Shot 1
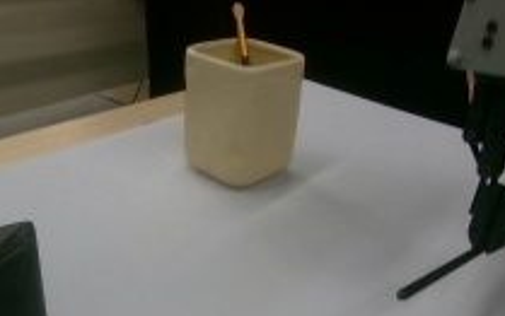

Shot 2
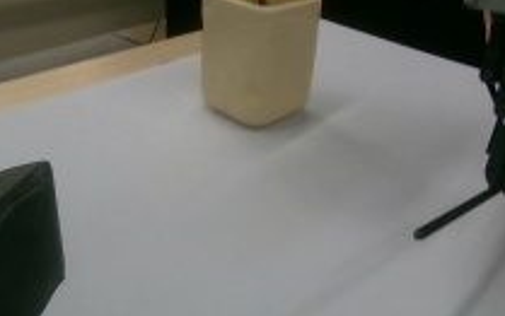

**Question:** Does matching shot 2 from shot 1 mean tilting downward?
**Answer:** yes

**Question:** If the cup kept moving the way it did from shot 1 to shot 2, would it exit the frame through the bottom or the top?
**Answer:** the top

